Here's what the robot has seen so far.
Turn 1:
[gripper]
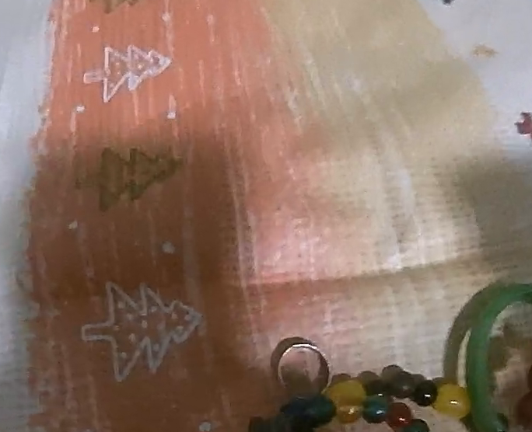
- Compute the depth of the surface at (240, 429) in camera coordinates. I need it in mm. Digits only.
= 144
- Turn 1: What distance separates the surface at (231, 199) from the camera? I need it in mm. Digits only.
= 185
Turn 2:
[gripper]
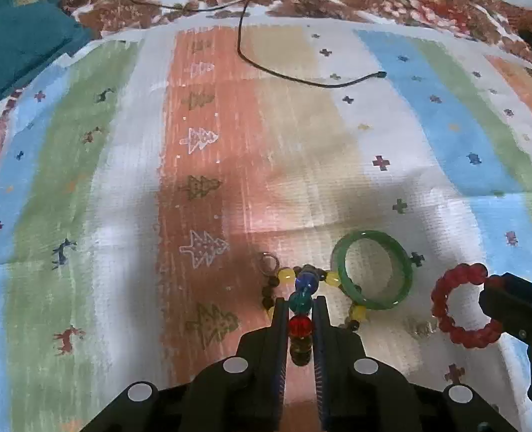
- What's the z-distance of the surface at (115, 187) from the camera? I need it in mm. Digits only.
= 288
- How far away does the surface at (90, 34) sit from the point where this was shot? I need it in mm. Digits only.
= 466
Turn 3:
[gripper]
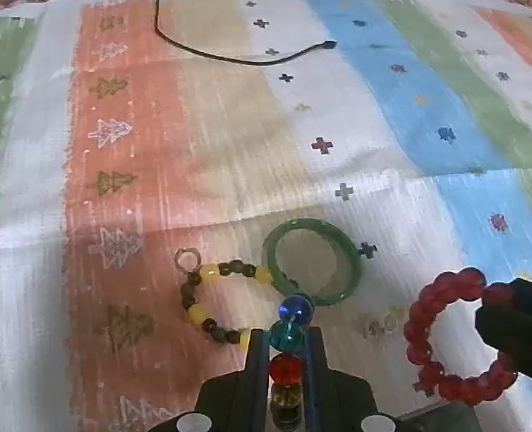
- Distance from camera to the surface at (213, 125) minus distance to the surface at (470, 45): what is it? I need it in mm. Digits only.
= -173
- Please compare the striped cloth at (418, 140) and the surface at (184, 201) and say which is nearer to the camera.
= surface at (184, 201)
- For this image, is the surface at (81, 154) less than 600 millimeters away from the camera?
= Yes
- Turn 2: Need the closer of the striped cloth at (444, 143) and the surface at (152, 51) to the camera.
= striped cloth at (444, 143)
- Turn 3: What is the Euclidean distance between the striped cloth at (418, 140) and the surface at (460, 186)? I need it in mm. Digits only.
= 66
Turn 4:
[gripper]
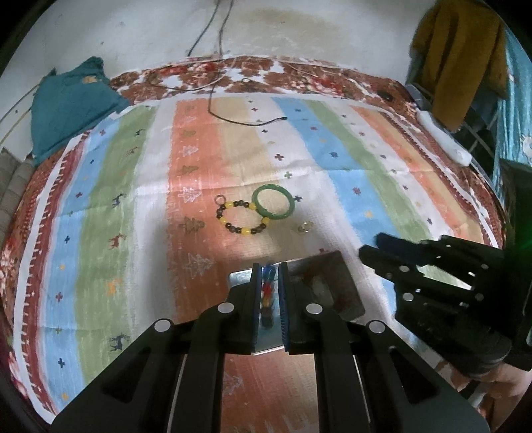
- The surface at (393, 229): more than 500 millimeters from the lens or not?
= No
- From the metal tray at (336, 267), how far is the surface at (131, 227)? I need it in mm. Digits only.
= 318
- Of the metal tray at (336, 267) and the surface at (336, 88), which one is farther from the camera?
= surface at (336, 88)
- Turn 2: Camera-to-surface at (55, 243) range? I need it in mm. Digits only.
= 254
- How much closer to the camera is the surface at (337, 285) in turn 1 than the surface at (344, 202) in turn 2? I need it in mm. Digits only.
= 117
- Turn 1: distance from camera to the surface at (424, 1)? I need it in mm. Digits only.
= 262
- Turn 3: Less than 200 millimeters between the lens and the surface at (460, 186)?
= No
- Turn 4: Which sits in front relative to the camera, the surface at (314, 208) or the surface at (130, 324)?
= surface at (130, 324)
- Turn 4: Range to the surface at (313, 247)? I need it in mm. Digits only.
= 318
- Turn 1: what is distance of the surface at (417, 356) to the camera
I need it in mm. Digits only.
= 159
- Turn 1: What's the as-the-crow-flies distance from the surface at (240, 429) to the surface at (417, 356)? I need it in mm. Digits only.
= 68
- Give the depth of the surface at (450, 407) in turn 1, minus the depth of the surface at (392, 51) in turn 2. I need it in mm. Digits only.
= -303
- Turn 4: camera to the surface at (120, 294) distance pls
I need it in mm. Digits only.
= 219
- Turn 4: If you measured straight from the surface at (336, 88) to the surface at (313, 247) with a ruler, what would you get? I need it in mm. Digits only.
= 818
